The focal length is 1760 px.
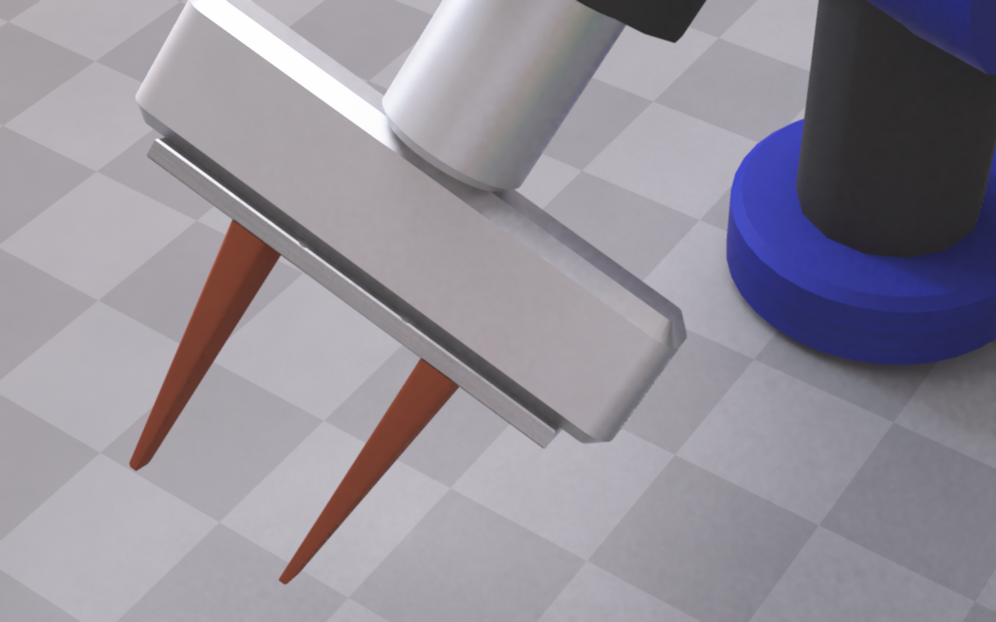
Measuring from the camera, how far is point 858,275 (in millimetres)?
641

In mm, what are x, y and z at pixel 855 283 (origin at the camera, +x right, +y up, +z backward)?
(130, 10, -638)

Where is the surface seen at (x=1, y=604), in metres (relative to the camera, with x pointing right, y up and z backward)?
(-0.166, -0.098, -0.587)

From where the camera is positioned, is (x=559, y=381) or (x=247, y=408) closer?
(x=559, y=381)

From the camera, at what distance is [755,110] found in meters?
0.769

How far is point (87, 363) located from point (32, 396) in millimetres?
25

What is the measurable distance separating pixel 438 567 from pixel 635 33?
1.047 ft

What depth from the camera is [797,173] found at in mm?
683

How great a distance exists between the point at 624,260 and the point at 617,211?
0.097ft

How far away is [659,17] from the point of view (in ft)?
1.371

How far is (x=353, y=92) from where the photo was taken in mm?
456

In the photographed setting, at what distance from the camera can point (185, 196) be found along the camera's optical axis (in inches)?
29.00

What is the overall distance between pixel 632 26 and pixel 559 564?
0.770 ft

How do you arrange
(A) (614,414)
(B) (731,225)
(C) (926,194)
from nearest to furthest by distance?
(A) (614,414)
(C) (926,194)
(B) (731,225)

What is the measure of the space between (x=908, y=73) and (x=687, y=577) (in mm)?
185

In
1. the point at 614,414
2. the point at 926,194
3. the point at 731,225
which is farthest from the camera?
the point at 731,225

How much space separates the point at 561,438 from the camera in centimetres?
63.4

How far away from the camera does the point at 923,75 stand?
1.937ft

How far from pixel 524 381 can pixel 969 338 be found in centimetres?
25.7

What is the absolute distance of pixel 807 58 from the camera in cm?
79.6

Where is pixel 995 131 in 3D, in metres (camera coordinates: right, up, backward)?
(0.177, 0.064, -0.626)

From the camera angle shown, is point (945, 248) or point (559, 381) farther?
point (945, 248)
